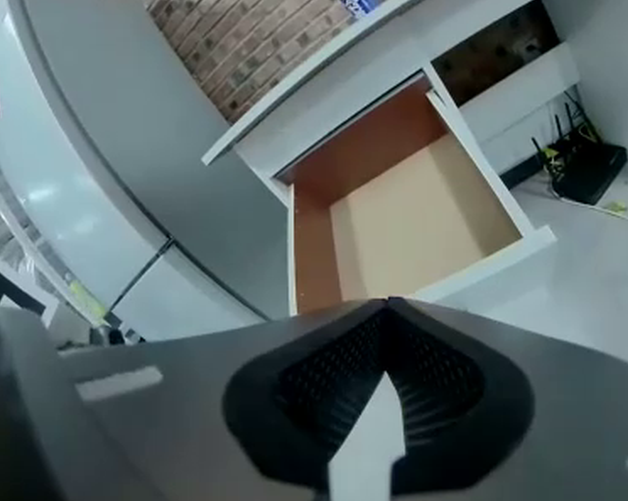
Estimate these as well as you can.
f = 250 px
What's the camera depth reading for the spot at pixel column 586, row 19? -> 8.3 inches.
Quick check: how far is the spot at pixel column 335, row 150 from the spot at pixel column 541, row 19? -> 33.7 inches.
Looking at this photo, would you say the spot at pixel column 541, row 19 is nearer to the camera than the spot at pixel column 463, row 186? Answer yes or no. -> No.
